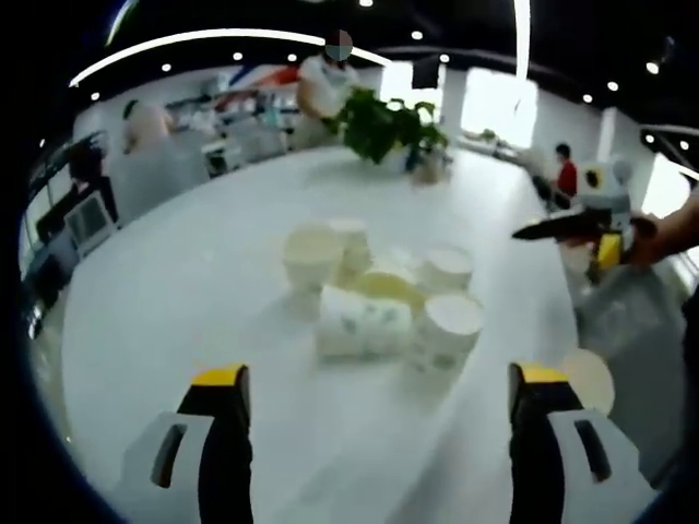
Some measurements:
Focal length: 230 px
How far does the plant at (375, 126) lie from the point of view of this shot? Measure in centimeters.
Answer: about 57.3 cm
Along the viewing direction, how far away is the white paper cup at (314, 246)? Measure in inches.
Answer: about 9.5 in
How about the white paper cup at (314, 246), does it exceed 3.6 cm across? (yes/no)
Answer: yes
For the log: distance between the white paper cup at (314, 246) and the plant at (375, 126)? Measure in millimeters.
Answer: about 511 mm
